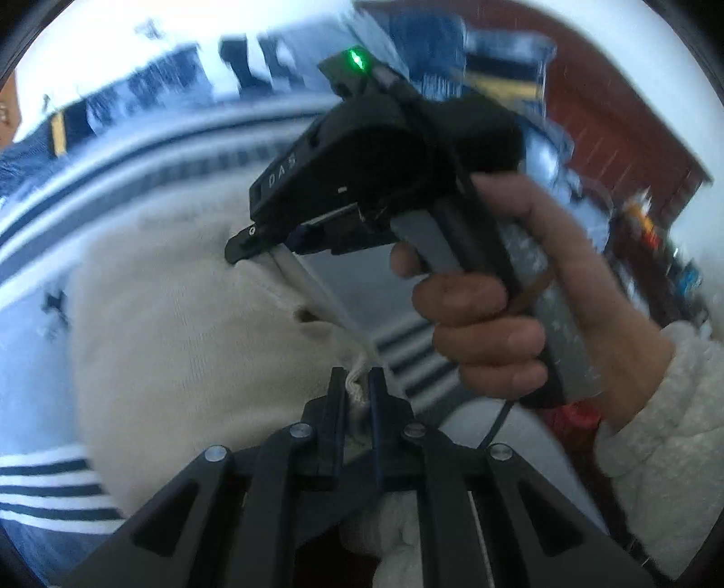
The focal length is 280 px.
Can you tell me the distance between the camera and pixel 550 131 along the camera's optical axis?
587 mm

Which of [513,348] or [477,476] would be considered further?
[513,348]

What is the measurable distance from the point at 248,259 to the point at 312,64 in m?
0.75

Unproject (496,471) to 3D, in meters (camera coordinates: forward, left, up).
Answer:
(0.057, -0.036, -0.044)

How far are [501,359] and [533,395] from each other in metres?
0.03

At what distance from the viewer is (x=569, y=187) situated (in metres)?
0.61

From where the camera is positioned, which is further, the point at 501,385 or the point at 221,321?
the point at 221,321

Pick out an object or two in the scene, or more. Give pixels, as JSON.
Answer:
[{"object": "blue-and-white striped blanket", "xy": [45, 497]}, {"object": "cream knit garment", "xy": [180, 326]}, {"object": "fluffy white sleeve", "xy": [655, 443]}]

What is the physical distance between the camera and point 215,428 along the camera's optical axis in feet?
0.38

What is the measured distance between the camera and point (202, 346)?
142 millimetres

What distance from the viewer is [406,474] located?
0.207 feet

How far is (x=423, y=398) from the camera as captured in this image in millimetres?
222

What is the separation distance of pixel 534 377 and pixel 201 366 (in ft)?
0.53

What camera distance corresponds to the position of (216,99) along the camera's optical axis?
1.784 ft

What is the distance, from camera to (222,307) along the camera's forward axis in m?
0.16

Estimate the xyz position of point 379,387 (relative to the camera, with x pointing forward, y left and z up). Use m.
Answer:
(0.103, -0.008, -0.032)

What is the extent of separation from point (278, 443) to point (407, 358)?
0.601 feet
